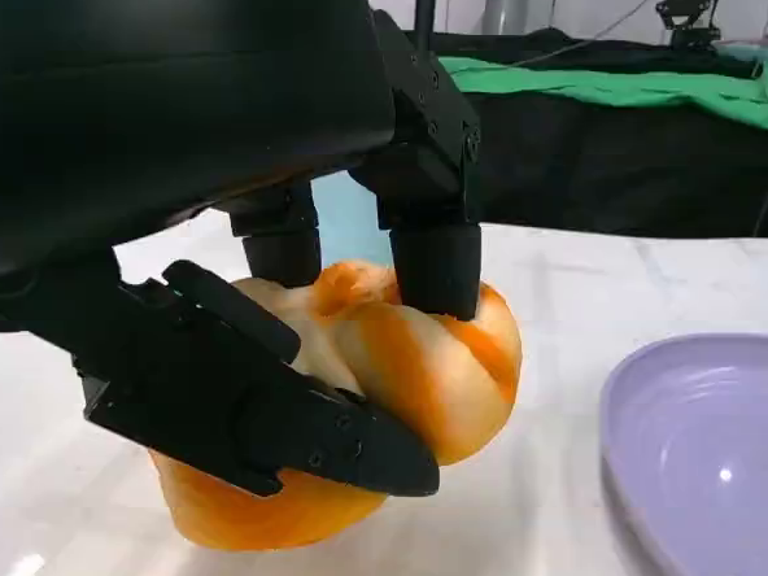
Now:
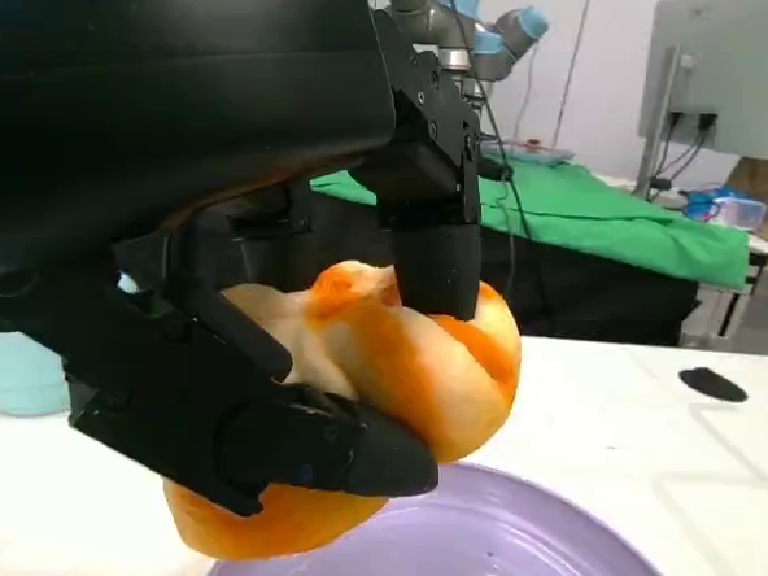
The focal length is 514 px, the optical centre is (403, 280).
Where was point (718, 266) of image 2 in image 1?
out of view
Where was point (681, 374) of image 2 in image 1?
out of view
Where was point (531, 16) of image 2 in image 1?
out of view
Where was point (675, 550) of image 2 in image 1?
out of view
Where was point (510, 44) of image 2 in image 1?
out of view
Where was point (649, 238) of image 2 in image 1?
out of view
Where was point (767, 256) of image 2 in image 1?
out of view
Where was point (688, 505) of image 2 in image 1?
out of view
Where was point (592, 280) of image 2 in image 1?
out of view
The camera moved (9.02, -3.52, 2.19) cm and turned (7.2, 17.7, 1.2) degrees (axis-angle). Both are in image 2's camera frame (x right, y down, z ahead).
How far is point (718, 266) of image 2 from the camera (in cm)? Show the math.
Match in image 1: out of view, so can't triangulate
Depth by eye ≈ 68.1 cm
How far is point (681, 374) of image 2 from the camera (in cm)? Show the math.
Match in image 1: out of view, so can't triangulate
Depth by eye ≈ 49.3 cm
